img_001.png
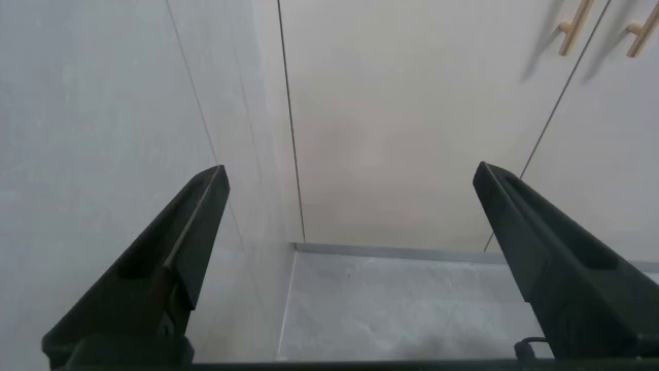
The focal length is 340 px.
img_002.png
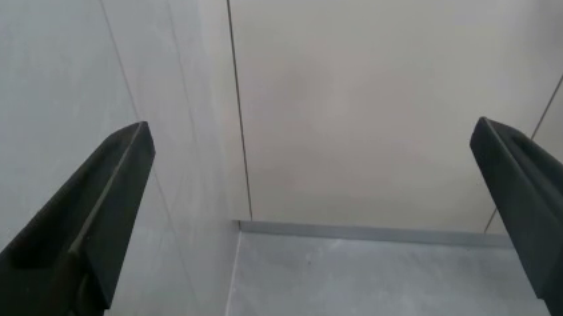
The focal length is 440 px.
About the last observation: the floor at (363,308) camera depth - 743 millimetres.
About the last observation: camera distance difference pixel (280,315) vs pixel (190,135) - 288 millimetres.
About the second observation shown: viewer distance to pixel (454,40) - 472 millimetres.
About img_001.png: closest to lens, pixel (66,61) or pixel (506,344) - Pixel (66,61).
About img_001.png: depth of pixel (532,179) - 583 millimetres.
